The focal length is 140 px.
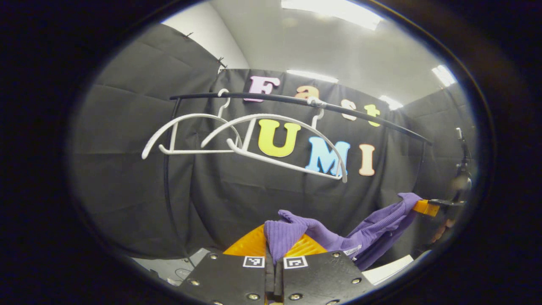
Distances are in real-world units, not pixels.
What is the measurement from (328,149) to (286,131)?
15.17 inches

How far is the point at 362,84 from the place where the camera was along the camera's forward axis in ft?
7.679

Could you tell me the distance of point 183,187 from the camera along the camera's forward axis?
88.0 cm

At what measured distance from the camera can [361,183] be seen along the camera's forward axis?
955 millimetres

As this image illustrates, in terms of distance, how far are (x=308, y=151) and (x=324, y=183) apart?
0.316m

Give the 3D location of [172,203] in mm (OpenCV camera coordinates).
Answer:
(-737, 408, 755)

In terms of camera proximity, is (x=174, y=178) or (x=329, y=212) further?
(x=329, y=212)

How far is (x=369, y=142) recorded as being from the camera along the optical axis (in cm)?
100.3

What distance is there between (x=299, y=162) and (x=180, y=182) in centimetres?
95.6

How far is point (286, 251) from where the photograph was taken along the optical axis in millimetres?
81

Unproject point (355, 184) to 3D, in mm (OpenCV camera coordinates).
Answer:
(713, 285, 957)

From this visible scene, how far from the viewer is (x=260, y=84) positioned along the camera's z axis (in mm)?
1126

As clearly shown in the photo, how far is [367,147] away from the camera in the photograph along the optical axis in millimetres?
996

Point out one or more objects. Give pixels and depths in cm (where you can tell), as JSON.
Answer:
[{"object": "purple knitted garment", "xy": [372, 228]}, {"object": "black rail", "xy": [296, 99], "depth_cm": 30.7}]

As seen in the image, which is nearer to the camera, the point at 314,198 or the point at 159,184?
the point at 159,184

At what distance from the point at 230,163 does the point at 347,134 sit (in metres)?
1.020

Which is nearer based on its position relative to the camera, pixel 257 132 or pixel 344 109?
pixel 344 109

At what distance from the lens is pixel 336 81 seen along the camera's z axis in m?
2.625
